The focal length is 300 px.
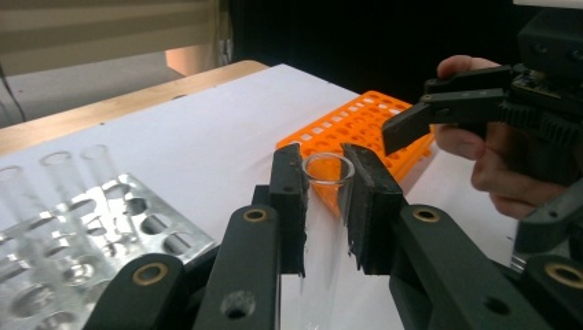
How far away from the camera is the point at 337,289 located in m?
0.257

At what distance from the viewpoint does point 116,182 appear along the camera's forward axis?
220mm

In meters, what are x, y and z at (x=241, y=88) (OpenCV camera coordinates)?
(-0.092, -0.141, 0.549)

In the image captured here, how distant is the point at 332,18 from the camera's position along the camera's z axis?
1.218 metres

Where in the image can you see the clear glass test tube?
(323, 206)

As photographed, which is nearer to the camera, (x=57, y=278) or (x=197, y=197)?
(x=57, y=278)

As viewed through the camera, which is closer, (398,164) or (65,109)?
(398,164)

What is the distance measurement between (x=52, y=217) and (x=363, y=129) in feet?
1.054

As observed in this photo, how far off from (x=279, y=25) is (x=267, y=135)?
1.152 metres

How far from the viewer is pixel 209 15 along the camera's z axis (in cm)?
175.4

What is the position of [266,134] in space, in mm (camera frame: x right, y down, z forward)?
(-37, -46, 437)

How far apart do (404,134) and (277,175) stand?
0.140 metres

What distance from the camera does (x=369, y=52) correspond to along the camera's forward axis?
1.158 meters

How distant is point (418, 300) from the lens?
2.78 inches

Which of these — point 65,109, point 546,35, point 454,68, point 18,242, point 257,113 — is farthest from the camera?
point 65,109

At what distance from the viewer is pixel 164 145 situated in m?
0.389

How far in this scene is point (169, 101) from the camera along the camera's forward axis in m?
0.520

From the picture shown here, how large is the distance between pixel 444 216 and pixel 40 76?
8.383ft
